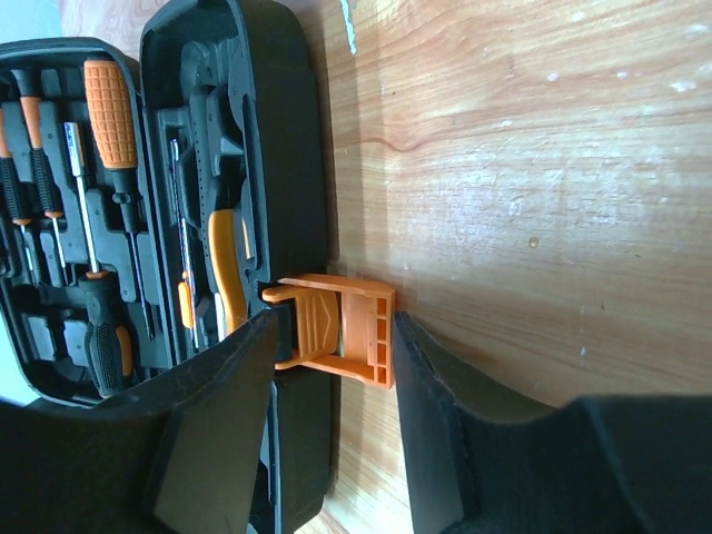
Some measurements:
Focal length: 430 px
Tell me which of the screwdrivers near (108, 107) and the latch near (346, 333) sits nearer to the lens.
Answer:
latch
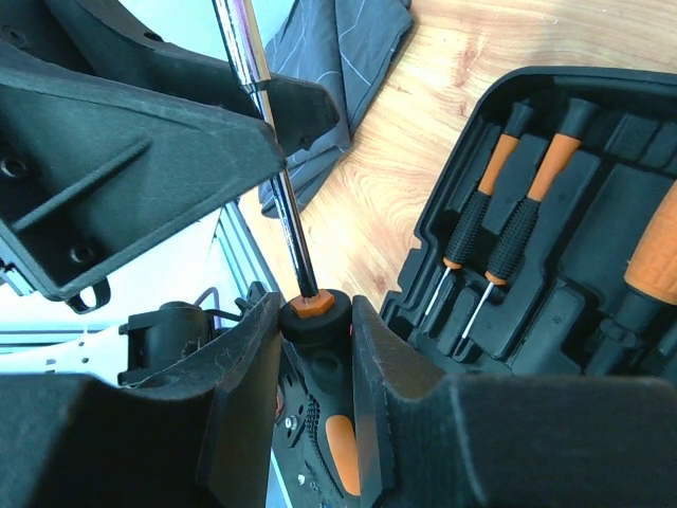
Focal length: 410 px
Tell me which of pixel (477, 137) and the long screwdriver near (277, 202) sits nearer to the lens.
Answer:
long screwdriver near (277, 202)
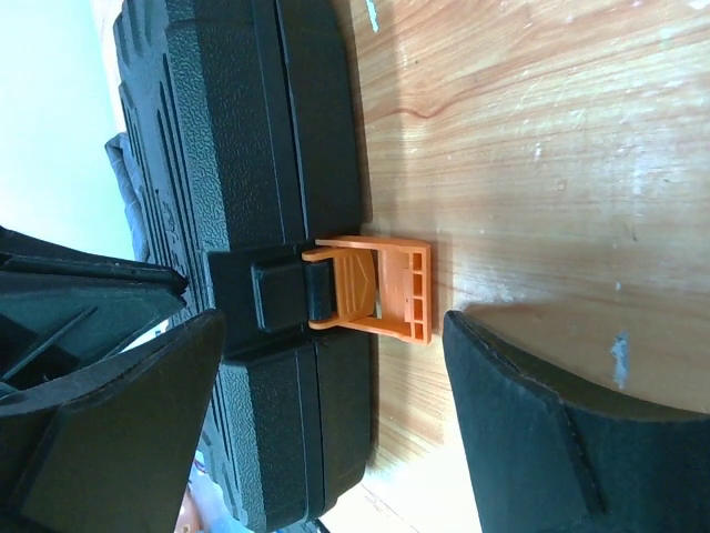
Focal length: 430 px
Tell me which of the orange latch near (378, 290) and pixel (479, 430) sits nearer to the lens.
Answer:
pixel (479, 430)
